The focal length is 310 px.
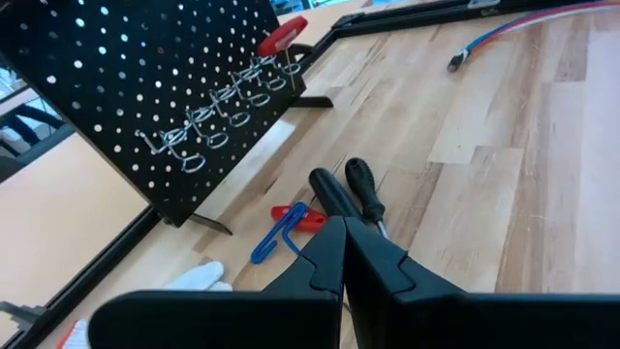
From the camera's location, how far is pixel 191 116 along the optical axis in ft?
1.205

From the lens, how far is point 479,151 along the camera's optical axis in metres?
0.339

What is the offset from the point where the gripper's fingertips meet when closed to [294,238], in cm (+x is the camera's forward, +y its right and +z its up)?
(22.4, -2.9, -4.3)

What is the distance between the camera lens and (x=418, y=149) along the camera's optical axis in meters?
0.373

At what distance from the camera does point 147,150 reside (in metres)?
0.337

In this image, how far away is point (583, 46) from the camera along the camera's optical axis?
41.4 cm

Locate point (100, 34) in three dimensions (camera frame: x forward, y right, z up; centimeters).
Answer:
(29.2, -19.9, 13.7)

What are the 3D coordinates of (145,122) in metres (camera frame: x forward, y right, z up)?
(0.332, -0.177, 0.061)

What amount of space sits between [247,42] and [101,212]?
0.357 m

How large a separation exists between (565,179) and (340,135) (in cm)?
26.2

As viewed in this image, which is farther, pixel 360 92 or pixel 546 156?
pixel 360 92

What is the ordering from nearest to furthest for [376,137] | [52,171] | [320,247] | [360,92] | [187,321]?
[187,321] → [320,247] → [376,137] → [360,92] → [52,171]

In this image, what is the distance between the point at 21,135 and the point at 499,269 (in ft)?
9.157

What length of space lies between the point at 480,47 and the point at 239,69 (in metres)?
0.383

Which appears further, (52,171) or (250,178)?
(52,171)

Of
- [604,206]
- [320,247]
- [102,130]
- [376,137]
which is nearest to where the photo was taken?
[320,247]

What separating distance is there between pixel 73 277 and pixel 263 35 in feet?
1.332

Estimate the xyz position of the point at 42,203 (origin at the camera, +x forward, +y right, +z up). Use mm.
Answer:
(621, -540, -46)

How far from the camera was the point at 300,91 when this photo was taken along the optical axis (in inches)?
19.99

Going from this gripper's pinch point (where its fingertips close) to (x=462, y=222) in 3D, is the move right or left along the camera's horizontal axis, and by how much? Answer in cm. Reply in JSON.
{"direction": "right", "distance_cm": 12.6}

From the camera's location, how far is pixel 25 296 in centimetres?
40.8

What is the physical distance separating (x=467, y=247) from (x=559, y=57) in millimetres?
331

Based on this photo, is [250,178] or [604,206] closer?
[604,206]

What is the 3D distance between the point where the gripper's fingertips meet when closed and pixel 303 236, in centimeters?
22.6

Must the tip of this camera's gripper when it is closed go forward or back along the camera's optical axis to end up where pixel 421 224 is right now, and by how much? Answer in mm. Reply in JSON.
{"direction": "forward", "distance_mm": 185}

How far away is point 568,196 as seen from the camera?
26.6cm

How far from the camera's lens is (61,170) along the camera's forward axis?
728mm
